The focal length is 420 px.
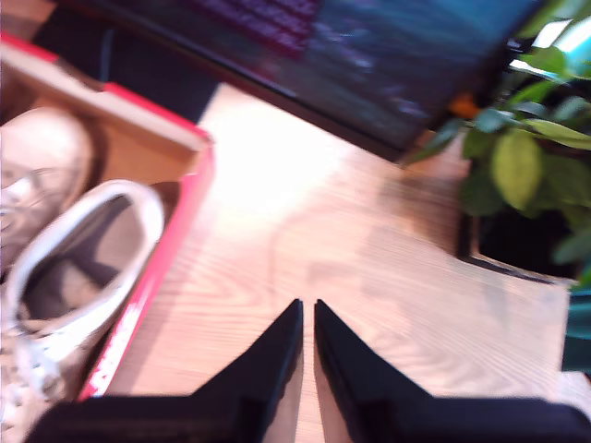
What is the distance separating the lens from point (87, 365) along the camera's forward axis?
34.0 centimetres

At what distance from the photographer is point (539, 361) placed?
447 millimetres

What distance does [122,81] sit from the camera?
1.407 feet

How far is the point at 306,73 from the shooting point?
293mm

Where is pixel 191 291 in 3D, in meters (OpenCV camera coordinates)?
(-0.105, 0.067, 0.405)

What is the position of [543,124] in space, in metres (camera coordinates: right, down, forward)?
(0.170, -0.068, 0.296)

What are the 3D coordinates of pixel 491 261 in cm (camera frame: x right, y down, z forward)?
(18.9, 4.0, 41.8)

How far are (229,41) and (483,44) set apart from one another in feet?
0.543

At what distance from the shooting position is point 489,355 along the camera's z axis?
0.440m

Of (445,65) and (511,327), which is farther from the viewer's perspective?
(511,327)

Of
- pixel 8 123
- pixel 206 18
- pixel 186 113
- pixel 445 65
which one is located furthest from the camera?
pixel 186 113

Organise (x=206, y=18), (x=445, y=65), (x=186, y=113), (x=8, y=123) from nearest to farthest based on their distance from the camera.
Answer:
1. (x=445, y=65)
2. (x=206, y=18)
3. (x=8, y=123)
4. (x=186, y=113)

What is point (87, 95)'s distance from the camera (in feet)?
1.099

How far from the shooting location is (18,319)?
0.951 ft

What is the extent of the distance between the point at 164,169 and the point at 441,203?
29.7 cm

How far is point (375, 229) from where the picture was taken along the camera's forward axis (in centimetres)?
44.9

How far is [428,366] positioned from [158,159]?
340 millimetres

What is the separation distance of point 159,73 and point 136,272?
0.739 ft

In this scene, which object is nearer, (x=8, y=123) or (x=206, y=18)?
(x=206, y=18)

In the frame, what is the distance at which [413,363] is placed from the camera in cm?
42.5

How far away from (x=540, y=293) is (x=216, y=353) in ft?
1.155

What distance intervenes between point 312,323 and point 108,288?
0.194m

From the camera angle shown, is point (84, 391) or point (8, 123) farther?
point (8, 123)
